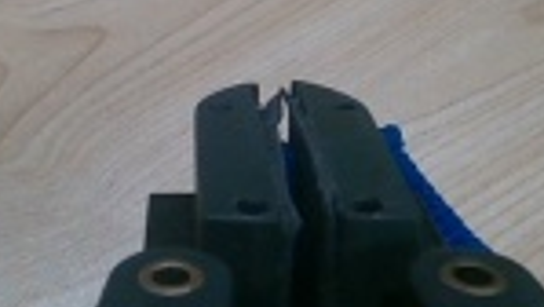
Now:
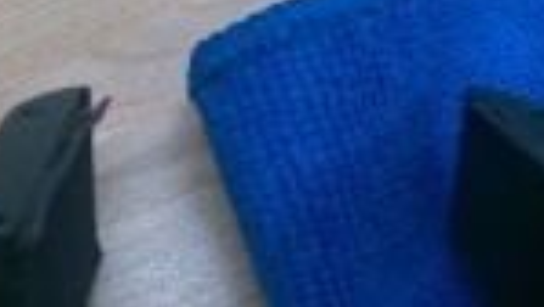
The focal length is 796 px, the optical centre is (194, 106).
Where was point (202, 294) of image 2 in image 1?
out of view
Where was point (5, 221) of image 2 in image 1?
on the gripper
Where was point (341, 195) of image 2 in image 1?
out of view
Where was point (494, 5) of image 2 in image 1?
out of view
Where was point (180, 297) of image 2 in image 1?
out of view
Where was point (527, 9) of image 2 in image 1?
out of view
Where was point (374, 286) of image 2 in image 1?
out of view
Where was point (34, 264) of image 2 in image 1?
on the gripper
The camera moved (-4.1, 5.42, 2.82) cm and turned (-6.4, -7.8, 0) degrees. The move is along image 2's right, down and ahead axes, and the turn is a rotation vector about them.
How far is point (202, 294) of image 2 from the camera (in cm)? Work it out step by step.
Match in image 1: out of view, so can't triangulate
Depth by eye ≈ 10.7 cm
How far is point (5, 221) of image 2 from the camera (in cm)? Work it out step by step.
Match in image 1: it moves with the camera, so can't triangulate
Depth by eye ≈ 7.0 cm
